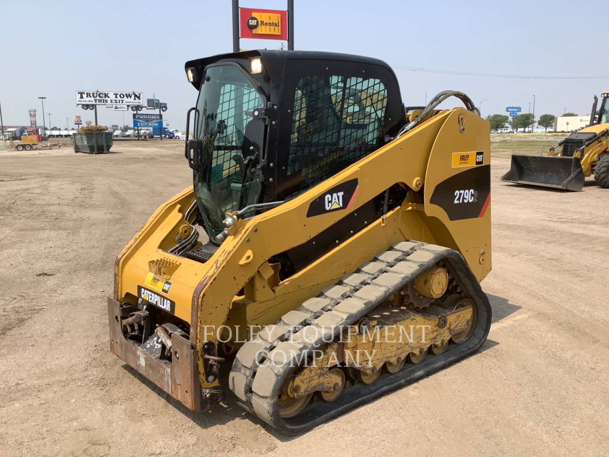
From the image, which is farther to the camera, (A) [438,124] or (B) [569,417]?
(A) [438,124]

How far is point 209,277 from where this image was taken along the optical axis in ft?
11.2

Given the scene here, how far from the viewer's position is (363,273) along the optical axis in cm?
414

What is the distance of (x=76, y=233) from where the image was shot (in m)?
9.62

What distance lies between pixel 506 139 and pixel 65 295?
5936cm

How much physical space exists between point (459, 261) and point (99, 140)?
34271 millimetres

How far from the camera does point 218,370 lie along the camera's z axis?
3.62 m

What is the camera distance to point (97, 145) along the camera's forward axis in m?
34.6

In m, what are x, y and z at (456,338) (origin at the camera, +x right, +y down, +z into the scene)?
(1.41, 1.02, 4.82)

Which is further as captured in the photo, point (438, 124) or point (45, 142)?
point (45, 142)

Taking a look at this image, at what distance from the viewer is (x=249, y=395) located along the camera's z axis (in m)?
3.39

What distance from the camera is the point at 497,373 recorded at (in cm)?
435

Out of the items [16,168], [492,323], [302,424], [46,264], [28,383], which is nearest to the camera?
[302,424]

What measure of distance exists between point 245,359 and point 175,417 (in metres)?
0.75

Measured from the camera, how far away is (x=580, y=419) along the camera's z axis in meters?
3.67

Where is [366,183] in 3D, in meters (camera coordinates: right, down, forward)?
(0.49, -0.36, 4.10)

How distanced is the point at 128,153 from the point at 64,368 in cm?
3313

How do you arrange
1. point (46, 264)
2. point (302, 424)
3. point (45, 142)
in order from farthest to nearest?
point (45, 142) > point (46, 264) > point (302, 424)

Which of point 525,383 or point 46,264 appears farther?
point 46,264

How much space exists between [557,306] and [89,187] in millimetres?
14473

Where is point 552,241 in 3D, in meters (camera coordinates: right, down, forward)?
(4.36, 0.23, 9.10)

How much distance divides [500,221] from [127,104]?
74357 millimetres

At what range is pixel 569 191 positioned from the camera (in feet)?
50.0
